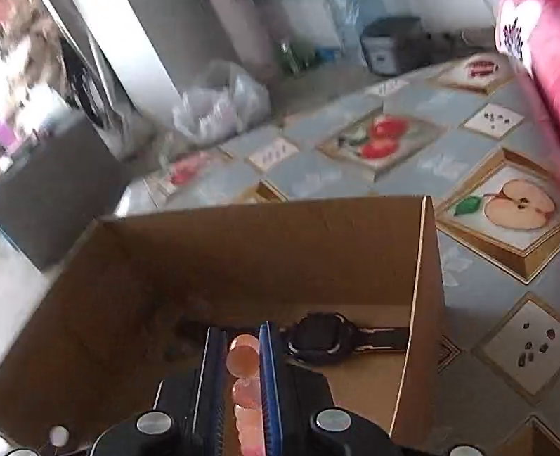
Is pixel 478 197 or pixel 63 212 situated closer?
pixel 478 197

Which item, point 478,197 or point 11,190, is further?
point 11,190

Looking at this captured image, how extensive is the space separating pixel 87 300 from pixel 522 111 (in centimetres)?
51.3

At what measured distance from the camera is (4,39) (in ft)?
5.880

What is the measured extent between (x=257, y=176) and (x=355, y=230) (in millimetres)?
281

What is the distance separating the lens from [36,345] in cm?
31.0

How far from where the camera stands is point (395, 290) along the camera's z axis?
313 mm

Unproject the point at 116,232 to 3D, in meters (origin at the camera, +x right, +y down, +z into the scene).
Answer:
(-0.152, 0.004, 0.383)

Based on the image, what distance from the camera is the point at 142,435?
0.239 ft

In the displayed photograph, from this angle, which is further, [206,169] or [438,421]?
[206,169]

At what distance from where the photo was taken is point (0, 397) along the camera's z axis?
270mm

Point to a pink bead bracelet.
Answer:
(246, 389)

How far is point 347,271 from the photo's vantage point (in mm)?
318

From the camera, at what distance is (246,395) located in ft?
0.383

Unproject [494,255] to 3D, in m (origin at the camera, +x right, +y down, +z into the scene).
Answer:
(0.176, 0.021, 0.323)

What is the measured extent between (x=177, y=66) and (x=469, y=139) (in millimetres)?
1676

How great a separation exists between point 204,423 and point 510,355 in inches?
9.91

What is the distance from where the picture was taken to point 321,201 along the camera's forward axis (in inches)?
10.97
